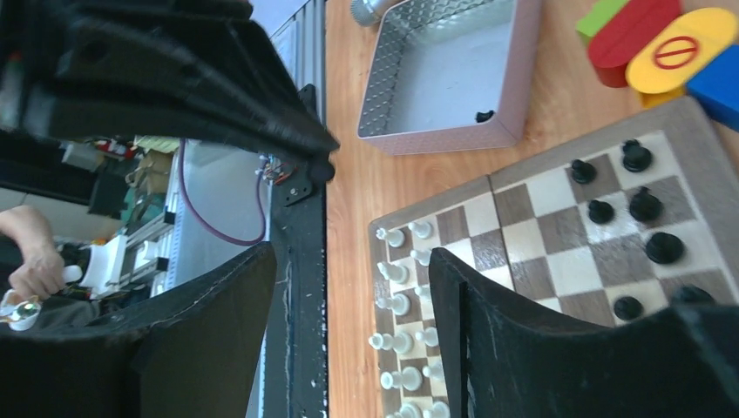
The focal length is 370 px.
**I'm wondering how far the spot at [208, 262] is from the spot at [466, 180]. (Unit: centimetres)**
52.6 cm

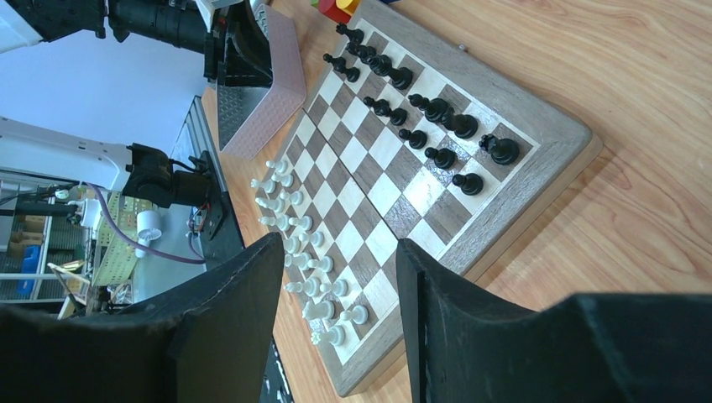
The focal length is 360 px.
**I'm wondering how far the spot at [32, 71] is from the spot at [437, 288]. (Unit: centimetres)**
92.8 cm

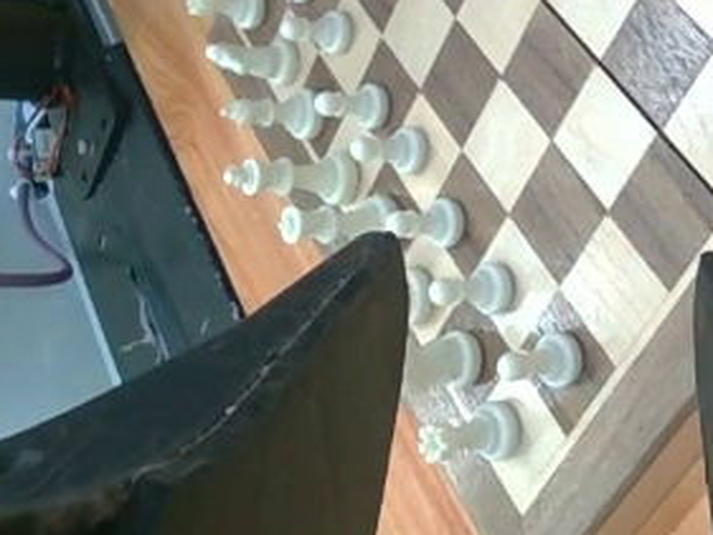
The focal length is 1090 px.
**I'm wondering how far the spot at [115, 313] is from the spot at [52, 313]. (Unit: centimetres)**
9.9 cm

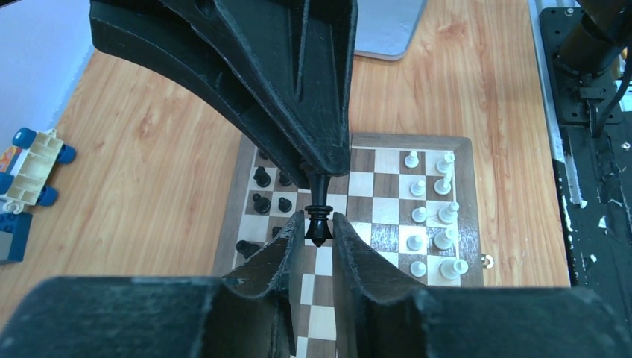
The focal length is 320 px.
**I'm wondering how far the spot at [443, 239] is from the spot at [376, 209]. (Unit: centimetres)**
7.7 cm

